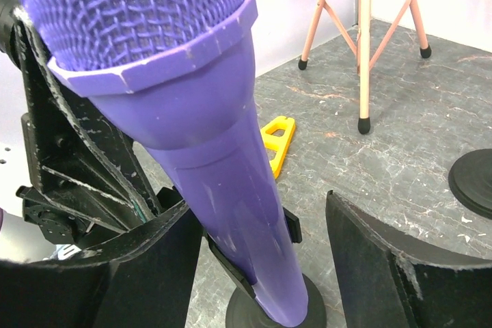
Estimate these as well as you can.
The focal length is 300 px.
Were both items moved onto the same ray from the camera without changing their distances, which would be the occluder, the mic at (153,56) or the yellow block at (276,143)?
The mic.
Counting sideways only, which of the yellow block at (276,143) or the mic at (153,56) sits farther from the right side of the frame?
The mic.
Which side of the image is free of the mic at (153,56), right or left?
Right.
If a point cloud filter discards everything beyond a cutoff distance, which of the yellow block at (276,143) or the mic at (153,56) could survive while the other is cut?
The mic.
